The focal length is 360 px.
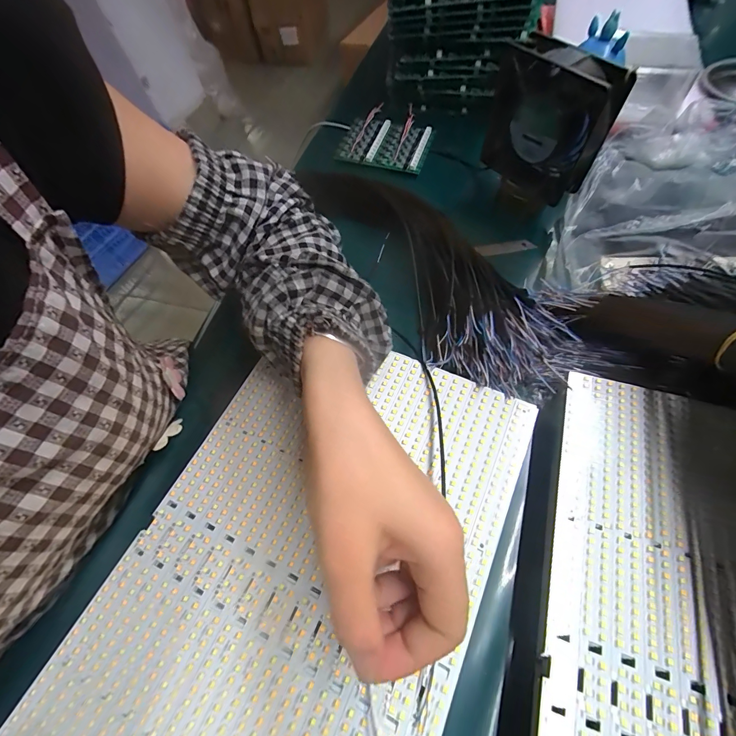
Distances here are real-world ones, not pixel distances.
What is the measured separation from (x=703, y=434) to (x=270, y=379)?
0.349 metres

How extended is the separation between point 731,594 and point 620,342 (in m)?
0.183

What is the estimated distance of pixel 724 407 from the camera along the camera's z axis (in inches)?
11.00

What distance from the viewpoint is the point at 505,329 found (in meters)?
0.313

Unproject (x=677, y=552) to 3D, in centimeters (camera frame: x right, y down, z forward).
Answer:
(20.4, 12.1, 23.5)

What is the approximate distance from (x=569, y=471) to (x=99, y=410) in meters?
0.313

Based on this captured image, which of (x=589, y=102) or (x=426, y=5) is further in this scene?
(x=426, y=5)

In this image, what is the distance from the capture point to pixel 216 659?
0.226 metres

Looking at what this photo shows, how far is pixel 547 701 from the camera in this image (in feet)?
0.682

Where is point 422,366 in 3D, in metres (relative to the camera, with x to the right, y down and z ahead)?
(0.047, -0.001, 0.311)

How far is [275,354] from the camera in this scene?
25.0 cm

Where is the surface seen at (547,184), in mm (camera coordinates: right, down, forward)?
(210, -216, 419)

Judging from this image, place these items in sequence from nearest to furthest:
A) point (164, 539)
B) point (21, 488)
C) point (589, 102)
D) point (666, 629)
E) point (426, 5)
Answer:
point (21, 488) < point (666, 629) < point (164, 539) < point (589, 102) < point (426, 5)

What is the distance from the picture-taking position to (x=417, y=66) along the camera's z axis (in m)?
0.509

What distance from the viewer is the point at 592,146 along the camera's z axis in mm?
365

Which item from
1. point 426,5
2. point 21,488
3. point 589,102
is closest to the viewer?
point 21,488

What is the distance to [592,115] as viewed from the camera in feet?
1.091

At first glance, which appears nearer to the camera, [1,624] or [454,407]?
[1,624]

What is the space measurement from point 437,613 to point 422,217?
379 mm

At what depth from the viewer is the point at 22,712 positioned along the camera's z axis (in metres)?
0.219

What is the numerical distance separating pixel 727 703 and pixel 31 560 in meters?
0.389

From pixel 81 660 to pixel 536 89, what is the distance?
598 mm

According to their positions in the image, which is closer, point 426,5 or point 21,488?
point 21,488
